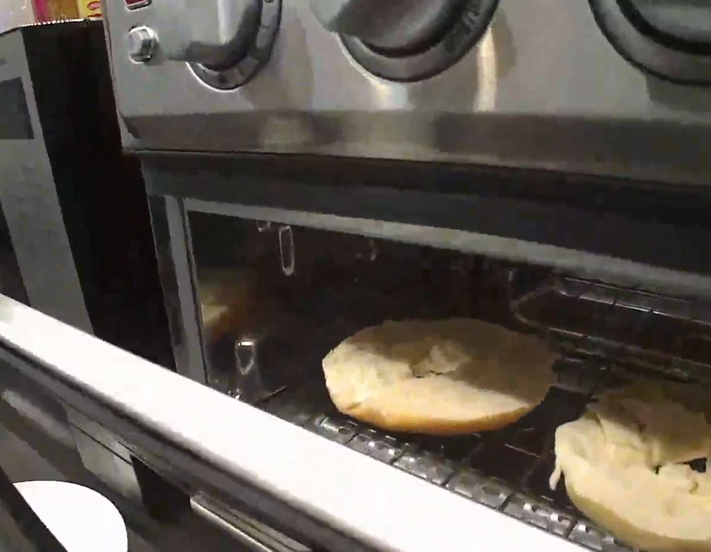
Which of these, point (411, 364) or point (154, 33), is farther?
point (411, 364)

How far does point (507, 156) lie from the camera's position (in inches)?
5.70

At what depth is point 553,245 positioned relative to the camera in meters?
0.160

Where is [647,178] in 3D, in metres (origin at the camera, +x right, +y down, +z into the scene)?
(0.063, -0.022, 0.127)

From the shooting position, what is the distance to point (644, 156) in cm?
12.4

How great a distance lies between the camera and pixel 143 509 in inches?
14.17

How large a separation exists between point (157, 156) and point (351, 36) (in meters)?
0.129

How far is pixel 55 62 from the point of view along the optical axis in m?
0.272

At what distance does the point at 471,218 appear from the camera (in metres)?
0.173

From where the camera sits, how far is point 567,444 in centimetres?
21.3

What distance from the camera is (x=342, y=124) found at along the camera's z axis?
0.171 meters

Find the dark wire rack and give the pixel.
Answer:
(531, 488)

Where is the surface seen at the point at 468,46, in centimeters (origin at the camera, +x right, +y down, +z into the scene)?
(2.6, -5.3, 14.0)

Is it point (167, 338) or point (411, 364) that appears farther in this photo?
point (167, 338)

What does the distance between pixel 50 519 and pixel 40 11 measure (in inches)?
20.91

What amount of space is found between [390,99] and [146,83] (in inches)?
4.34

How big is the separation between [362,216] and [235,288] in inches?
4.41

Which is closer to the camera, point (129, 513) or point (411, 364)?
point (411, 364)
